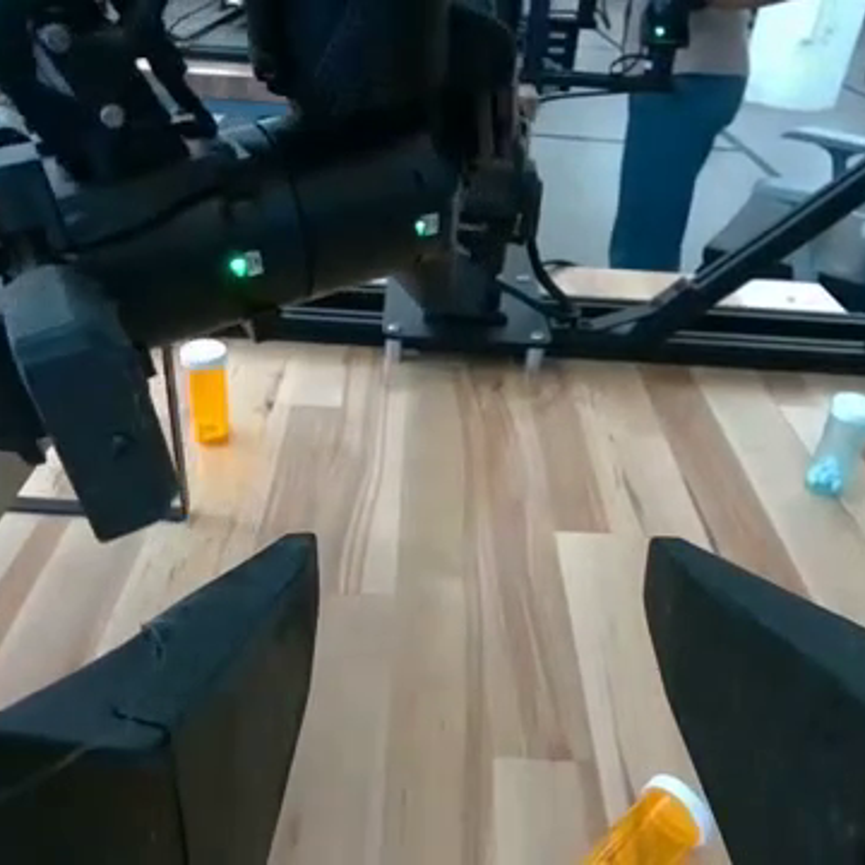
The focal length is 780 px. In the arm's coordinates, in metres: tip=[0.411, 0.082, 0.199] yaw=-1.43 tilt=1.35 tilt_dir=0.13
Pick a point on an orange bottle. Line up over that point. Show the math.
Orange bottle: pixel (664, 808)
Going straight down, the gripper lands: below the image
Error right in the image ≈ 0.087 m
Error up in the image ≈ 0.086 m
Image right, in the arm's axes = (cos(yaw), sin(yaw)) = (cos(-1.43), sin(-1.43)) = (0.140, -0.990)
Image up, in the arm's axes = (-sin(yaw), cos(yaw)) = (0.990, 0.140)
Move = error right × image right + error up × image up = 0.087 × (0.140, -0.990) + 0.086 × (0.990, 0.140) = (0.097, -0.074) m
Target = tip + move = (0.411, 0.082) + (0.097, -0.074) = (0.508, 0.008) m
Length of the move = √(0.097² + (-0.074)²) = 0.122 m
Lined up already (within 0.02 m)? 0.122 ≥ 0.02, so no
